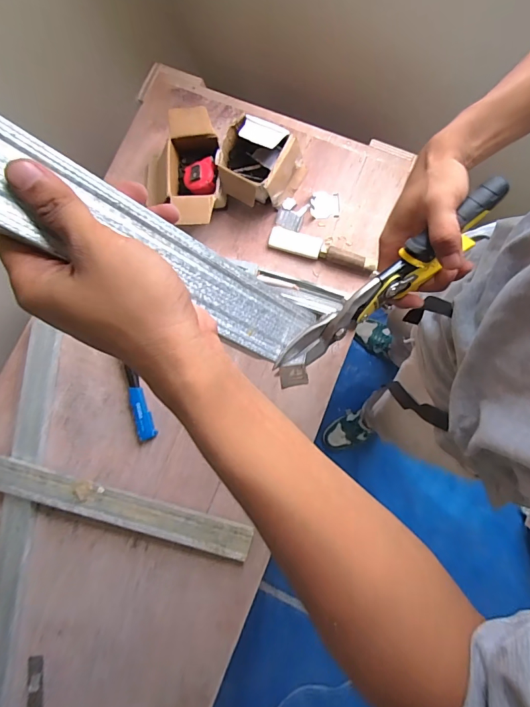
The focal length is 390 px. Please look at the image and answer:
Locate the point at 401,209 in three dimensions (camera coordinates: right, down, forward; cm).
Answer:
(11.6, -12.7, 29.7)

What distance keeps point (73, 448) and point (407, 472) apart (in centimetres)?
102.5

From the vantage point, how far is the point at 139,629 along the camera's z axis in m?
0.820

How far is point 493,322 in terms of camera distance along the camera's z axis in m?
0.359

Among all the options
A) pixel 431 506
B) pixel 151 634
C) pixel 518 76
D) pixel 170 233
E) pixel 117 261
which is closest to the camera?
pixel 117 261

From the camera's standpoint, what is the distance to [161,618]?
0.817 meters

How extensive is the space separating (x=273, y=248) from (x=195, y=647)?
720mm

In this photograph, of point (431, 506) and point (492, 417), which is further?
point (431, 506)

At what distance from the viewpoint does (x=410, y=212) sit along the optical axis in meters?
0.292

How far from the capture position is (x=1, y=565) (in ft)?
2.782

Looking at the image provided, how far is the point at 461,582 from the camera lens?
1238 millimetres

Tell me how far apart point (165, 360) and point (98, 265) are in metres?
0.055

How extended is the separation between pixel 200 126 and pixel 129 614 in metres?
0.894

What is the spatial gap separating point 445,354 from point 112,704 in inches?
31.52

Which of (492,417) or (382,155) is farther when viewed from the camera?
(382,155)

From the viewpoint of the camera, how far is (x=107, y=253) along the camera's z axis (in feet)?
0.618

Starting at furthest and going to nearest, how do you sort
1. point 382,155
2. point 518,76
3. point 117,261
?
point 382,155 → point 518,76 → point 117,261

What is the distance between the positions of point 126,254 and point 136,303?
24 mm

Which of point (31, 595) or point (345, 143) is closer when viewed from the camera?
point (345, 143)

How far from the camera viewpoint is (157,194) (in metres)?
0.843

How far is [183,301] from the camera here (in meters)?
0.201

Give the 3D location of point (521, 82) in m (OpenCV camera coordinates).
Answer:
(0.225, -0.241, 0.271)

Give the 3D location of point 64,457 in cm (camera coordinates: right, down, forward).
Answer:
(-35.8, 16.5, 83.1)
